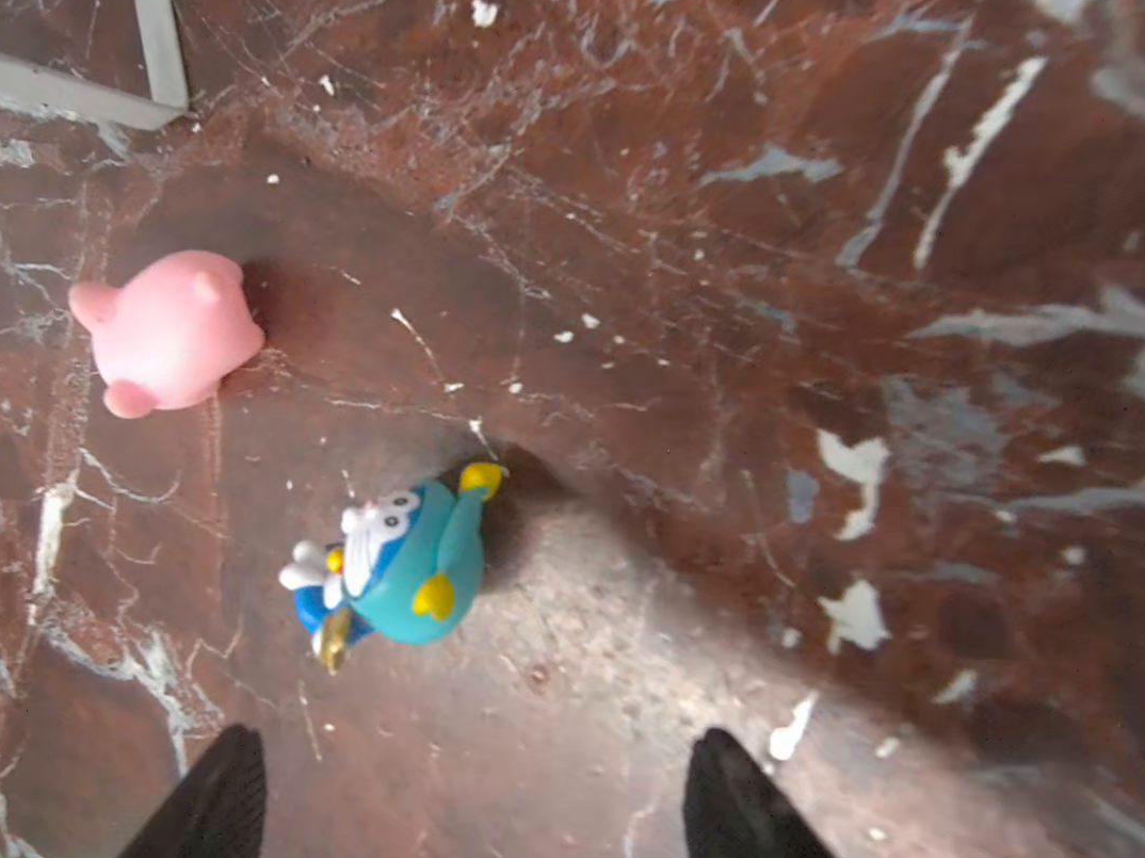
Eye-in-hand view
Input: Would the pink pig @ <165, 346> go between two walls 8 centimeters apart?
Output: Yes
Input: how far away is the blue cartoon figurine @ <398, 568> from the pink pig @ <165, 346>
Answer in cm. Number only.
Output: 7.7
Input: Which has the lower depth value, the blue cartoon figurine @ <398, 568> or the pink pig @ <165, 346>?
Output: blue cartoon figurine
